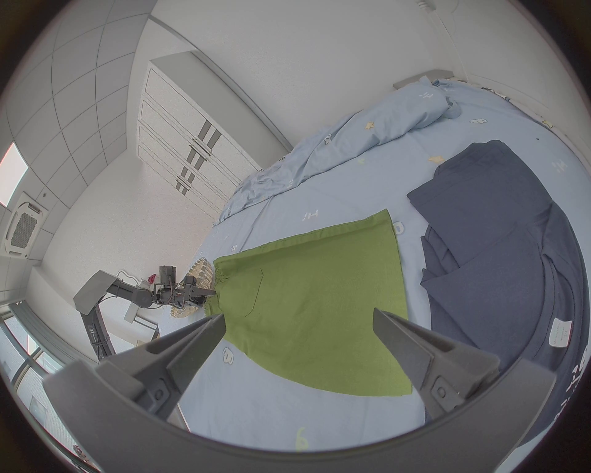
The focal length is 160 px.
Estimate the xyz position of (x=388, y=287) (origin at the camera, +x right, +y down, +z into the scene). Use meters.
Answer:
(0.128, 0.068, 0.192)

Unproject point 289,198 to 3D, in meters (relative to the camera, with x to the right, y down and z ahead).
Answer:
(-0.018, -0.149, 0.601)

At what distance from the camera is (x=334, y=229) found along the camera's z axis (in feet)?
1.007

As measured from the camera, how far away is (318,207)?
43.4 cm

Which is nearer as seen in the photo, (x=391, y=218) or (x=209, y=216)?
(x=391, y=218)

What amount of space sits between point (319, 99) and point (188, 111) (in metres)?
1.128

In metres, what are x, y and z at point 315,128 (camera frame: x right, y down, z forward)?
(0.201, -1.047, 1.345)

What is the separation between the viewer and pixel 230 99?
115.8 centimetres

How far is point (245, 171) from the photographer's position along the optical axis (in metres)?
1.420

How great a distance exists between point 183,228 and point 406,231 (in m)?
3.277

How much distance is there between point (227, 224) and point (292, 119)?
1.178m

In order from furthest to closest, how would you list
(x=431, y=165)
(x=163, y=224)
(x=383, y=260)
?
(x=163, y=224) → (x=431, y=165) → (x=383, y=260)

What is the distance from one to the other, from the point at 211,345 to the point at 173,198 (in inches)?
116.36

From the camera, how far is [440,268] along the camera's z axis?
156 mm

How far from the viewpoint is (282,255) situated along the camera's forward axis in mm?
364

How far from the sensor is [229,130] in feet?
3.720

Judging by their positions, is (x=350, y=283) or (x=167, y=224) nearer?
(x=350, y=283)

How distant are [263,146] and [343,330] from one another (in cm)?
159.4

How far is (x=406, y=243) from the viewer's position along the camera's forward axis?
213 millimetres

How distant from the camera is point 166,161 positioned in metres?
1.567

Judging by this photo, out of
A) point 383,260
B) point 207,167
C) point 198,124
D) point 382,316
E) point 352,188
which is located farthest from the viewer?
point 207,167

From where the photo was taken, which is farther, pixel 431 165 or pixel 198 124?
pixel 198 124

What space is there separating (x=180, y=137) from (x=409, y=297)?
1.989m
